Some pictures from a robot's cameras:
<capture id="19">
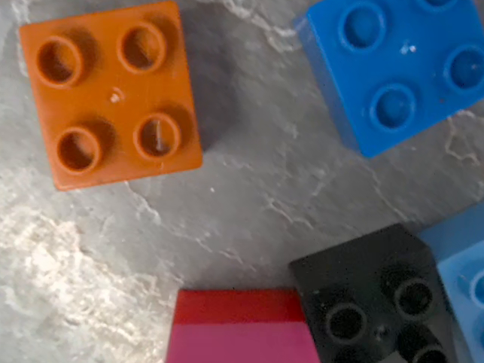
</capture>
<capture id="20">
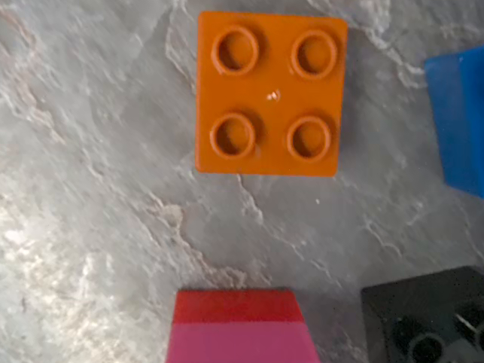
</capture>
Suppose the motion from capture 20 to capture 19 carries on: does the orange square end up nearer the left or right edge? left
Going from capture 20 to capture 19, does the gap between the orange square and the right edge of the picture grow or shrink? grow
